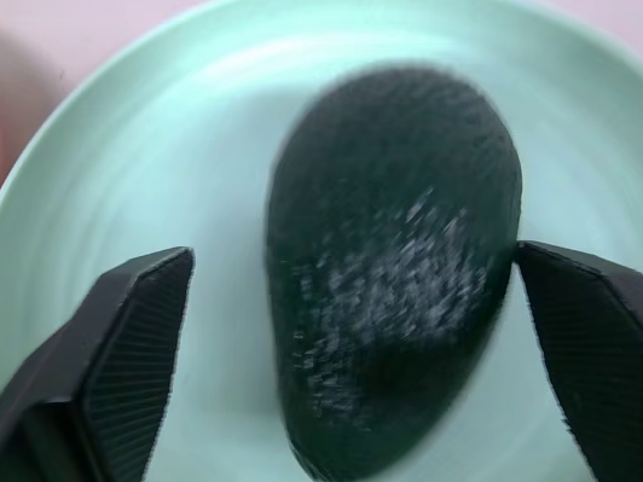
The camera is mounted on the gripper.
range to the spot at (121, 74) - 14.5 centimeters
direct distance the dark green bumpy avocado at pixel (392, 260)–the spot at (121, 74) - 11.1 centimeters
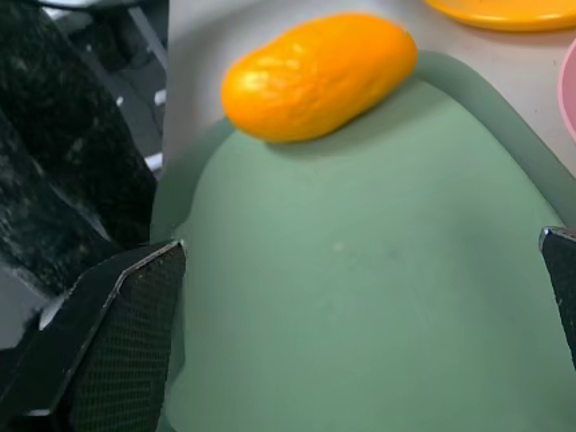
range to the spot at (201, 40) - 47.5 centimeters
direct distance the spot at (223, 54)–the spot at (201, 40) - 4.7 centimeters
